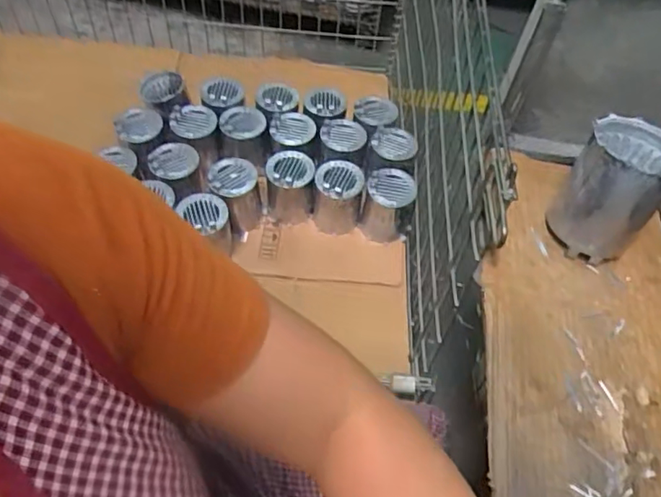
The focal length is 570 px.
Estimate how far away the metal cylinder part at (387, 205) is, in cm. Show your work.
Edges: (387, 168), (387, 242)
Real span: about 13.7 cm
Span in the image = 242 - 168 = 74 px
Distance from the camera = focal length * real span / span in the image = 570 * 13.7 / 74 = 105.5 cm
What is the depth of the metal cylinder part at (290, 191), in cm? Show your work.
Edges: (291, 150), (291, 224)
Real span: about 14.0 cm
Span in the image = 224 - 150 = 74 px
Distance from the camera = focal length * real span / span in the image = 570 * 14.0 / 74 = 107.8 cm
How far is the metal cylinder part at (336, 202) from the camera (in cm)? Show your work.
Edges: (338, 160), (338, 234)
Real span: about 14.0 cm
Span in the image = 234 - 160 = 74 px
Distance from the camera = focal length * real span / span in the image = 570 * 14.0 / 74 = 107.8 cm
